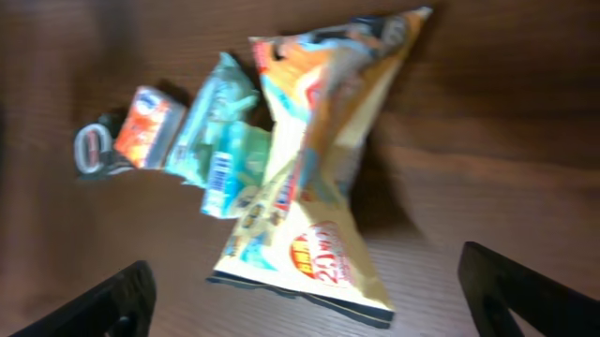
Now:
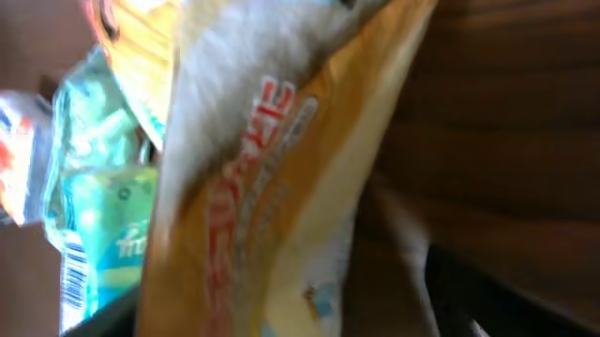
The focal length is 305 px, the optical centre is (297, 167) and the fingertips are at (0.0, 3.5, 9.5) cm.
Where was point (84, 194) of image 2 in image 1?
[237, 130]
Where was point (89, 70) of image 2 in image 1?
[230, 77]
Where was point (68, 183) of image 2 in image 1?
[227, 126]
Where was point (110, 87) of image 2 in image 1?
[243, 86]
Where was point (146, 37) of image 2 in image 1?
[303, 61]
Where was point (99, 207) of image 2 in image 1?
[242, 138]
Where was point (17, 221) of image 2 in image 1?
[140, 166]
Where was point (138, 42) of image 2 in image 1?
[296, 62]
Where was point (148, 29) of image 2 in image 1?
[307, 58]
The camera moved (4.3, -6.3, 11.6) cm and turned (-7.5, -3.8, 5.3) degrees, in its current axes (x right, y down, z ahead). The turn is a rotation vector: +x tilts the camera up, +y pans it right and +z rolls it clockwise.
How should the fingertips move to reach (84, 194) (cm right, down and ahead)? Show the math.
Same point in image 1: (237, 130)
Lens distortion: small
Corrected for the turn = (237, 130) rotated by (7.5, 3.8, -5.3) degrees = (252, 94)
Shift in x = 252 - 84 = 168 px
Pixels from centre = 252 - 297 = -45 px
Depth = (focal length * move right - pixels from centre * move ahead) / shift = (305 * 4.3 - (-45) * 11.6) / 168 = (1311.5 - (-522)) / 168 = 1833.5 / 168 = 10.9 cm
Right of the camera = (x - centre x) * depth / focal length = (84 - 297) * 10.9 / 305 = -7.6 cm
Down from the camera = (y - centre y) * depth / focal length = (194 - 167) * 10.9 / 305 = 1.0 cm
From the fingertips = (right, down, depth) - fingertips = (-7.6, 1.0, 10.9) - (0.0, 3.5, 9.5) = (-7.6, -2.5, 1.4) cm
Between the fingers? no
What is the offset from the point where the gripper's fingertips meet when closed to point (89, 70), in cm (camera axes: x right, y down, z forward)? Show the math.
Same point in image 1: (230, 77)
Lens distortion: small
Corrected for the turn = (230, 77) rotated by (7.5, 3.8, -5.3) degrees = (238, 39)
Shift in x = 238 - 89 = 149 px
Pixels from centre = 238 - 297 = -59 px
Depth = (focal length * move right - pixels from centre * move ahead) / shift = (305 * 4.3 - (-59) * 11.6) / 149 = (1311.5 - (-684.4)) / 149 = 1995.9 / 149 = 13.4 cm
Right of the camera = (x - centre x) * depth / focal length = (89 - 297) * 13.4 / 305 = -9.1 cm
Down from the camera = (y - centre y) * depth / focal length = (70 - 167) * 13.4 / 305 = -4.3 cm
From the fingertips = (right, down, depth) - fingertips = (-9.1, -4.3, 13.4) - (0.0, 3.5, 9.5) = (-9.1, -7.8, 3.9) cm
Between the fingers? no
